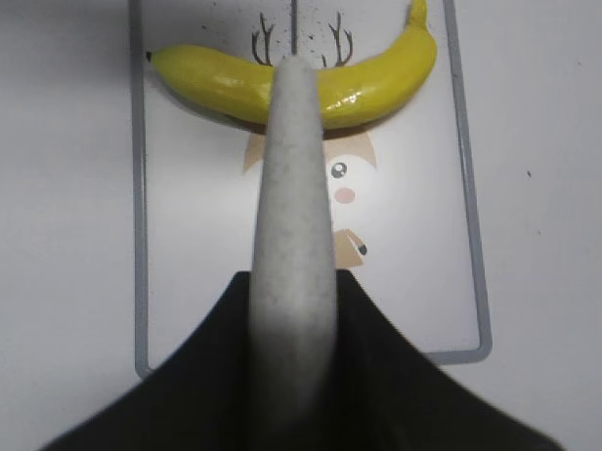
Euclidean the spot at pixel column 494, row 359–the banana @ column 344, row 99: 18.8 cm
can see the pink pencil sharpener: 0
